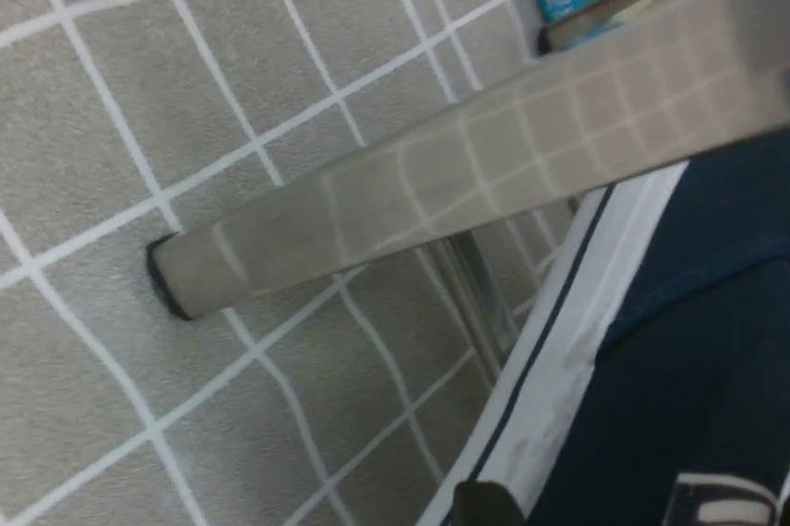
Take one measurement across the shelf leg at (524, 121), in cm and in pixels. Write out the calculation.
Actual span ≈ 1.9 cm
Edges: (511, 78), (550, 201)
Apparent span = √((550 − 511)² + (201 − 78)²) = 129 px
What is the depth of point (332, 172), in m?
0.153
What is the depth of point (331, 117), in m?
0.261
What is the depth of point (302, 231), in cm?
16.4
